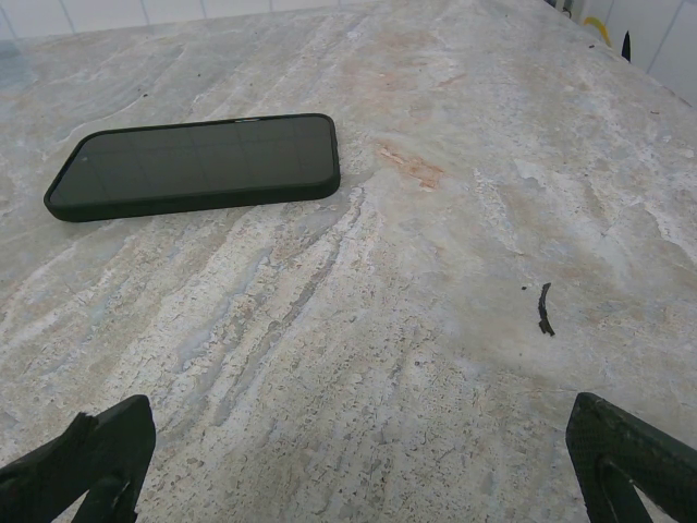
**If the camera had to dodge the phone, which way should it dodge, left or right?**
right

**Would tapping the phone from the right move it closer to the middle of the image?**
no

